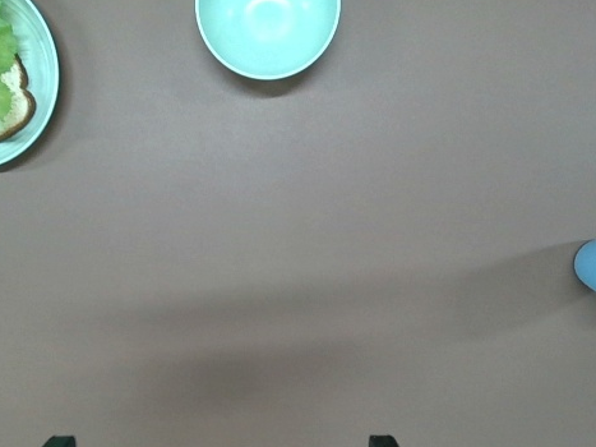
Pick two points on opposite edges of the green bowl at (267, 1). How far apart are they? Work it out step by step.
Real span ≈ 13.3 cm
Edges: (195, 14), (338, 14)
Span in the image = 338 − 195 = 143 px
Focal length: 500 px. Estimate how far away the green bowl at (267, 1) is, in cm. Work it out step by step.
Distance from the camera = focal length × real span / span in the image = 500 × 13.3 / 143 = 46.5 cm
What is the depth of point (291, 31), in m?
0.494
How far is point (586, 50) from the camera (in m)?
0.510
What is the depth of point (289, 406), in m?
0.568
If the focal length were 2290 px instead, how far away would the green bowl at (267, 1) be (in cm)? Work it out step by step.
Distance from the camera = focal length × real span / span in the image = 2290 × 13.3 / 143 = 213.0 cm
